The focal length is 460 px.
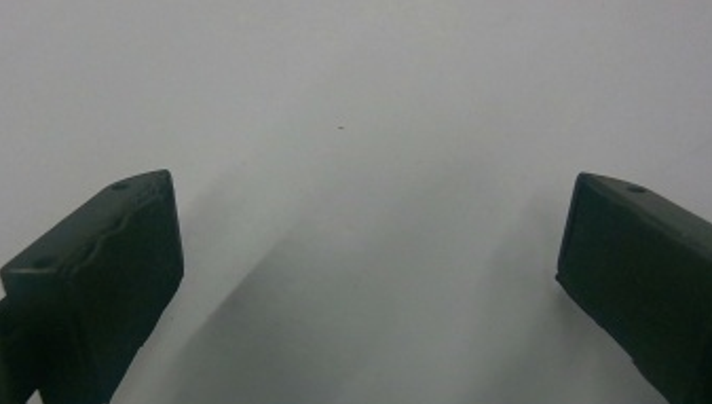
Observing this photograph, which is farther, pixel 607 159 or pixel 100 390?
pixel 607 159

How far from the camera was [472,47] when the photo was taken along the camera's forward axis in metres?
0.142

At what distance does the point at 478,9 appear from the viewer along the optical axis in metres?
0.150

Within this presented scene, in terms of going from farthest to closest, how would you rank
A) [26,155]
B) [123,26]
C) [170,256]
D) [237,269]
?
1. [123,26]
2. [26,155]
3. [237,269]
4. [170,256]

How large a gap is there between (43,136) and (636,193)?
156mm

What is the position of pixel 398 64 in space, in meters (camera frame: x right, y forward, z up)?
(0.013, 0.140, 0.041)

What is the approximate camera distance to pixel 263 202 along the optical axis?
120 mm

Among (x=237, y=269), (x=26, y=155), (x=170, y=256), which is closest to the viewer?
(x=170, y=256)

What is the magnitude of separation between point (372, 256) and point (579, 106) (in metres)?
0.072

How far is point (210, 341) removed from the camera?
102 millimetres

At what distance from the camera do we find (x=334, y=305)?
4.12 inches

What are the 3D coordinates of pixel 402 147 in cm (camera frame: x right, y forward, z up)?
(1.2, 12.5, 1.5)

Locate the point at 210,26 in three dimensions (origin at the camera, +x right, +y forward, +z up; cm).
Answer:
(-5.0, 15.5, 5.9)

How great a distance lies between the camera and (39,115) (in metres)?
0.141

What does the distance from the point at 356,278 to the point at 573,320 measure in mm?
48

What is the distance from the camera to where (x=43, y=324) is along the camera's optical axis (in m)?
0.062

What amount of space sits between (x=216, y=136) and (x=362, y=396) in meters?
0.082

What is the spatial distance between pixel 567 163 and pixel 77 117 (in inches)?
5.62

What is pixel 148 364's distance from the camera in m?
0.101

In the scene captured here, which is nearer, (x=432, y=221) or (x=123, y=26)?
(x=432, y=221)

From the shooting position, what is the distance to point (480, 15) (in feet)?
0.486

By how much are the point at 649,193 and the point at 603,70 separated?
65 mm

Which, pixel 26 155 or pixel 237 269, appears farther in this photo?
pixel 26 155
